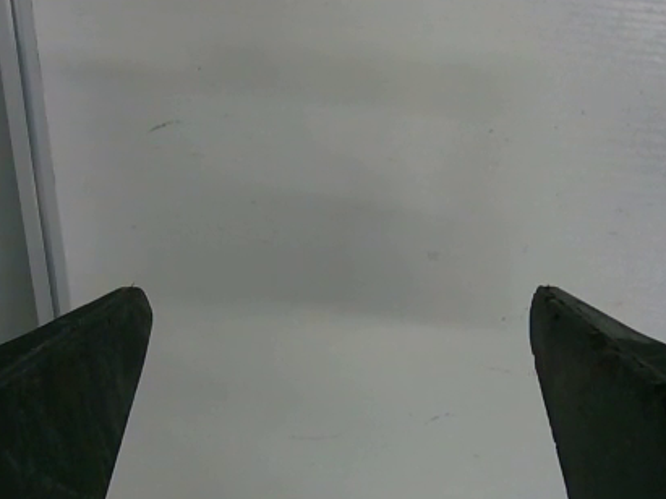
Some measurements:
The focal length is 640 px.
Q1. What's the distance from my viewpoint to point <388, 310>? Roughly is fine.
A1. From where the picture was taken, point <388, 310> is about 0.25 m away.

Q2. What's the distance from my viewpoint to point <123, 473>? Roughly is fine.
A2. From where the picture was taken, point <123, 473> is about 0.33 m away.

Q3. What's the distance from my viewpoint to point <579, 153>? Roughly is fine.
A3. From where the picture was taken, point <579, 153> is about 0.21 m away.

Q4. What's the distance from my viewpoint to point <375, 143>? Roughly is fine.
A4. From where the picture was taken, point <375, 143> is about 0.23 m away.

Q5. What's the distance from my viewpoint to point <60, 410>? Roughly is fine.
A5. From where the picture was taken, point <60, 410> is about 0.11 m away.

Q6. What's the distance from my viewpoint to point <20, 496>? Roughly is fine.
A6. From where the picture was taken, point <20, 496> is about 0.10 m away.

